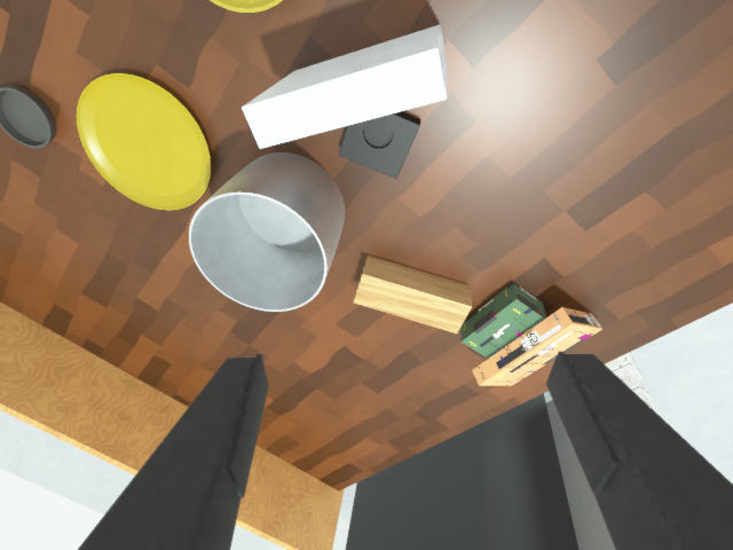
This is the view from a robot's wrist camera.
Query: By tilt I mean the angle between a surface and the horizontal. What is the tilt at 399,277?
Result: 89°
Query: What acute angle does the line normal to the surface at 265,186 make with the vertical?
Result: 89°
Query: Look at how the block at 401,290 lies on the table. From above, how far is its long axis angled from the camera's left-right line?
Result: 14°
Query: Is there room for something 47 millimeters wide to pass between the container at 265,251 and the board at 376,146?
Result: no
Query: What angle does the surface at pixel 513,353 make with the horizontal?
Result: 58°
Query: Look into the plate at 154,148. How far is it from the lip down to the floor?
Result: 8 millimeters
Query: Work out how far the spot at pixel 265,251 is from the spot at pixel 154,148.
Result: 160 millimeters
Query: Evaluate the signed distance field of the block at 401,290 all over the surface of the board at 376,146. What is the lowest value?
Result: 109 millimeters
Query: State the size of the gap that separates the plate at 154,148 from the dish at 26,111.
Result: 31 millimeters
